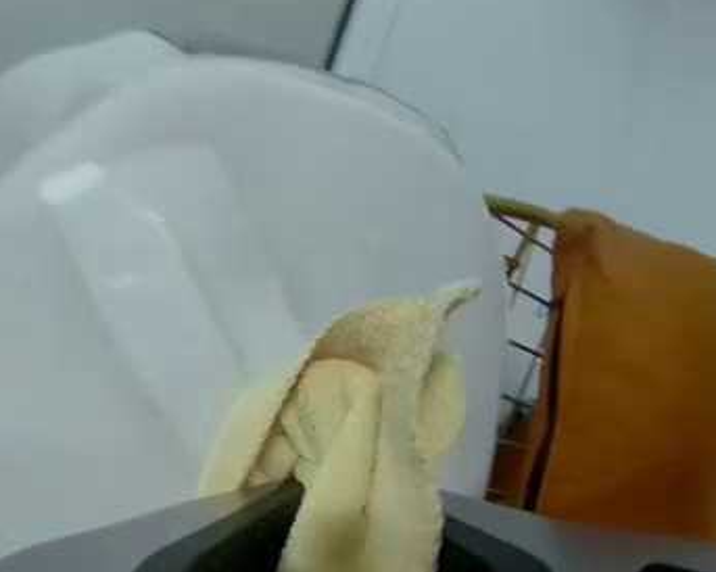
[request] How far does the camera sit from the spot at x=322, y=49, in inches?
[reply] 34.8 in.
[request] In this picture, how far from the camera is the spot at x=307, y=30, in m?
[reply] 0.852 m.
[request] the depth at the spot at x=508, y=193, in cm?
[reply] 102.5 cm.
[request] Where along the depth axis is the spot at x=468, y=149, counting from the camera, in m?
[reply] 0.942 m.
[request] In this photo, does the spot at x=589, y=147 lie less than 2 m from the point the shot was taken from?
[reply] Yes.
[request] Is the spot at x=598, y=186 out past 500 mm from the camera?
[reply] Yes.
